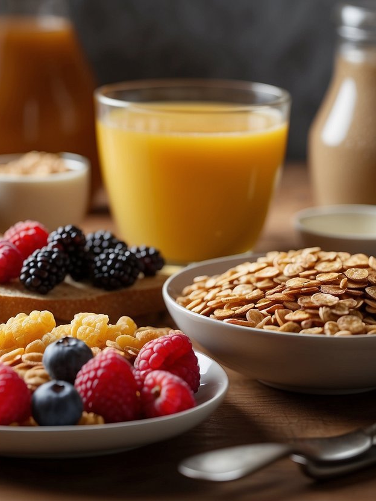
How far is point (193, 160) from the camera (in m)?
0.760
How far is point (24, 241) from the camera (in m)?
0.699
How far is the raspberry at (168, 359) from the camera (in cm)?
58.9
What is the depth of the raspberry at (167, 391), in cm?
56.5
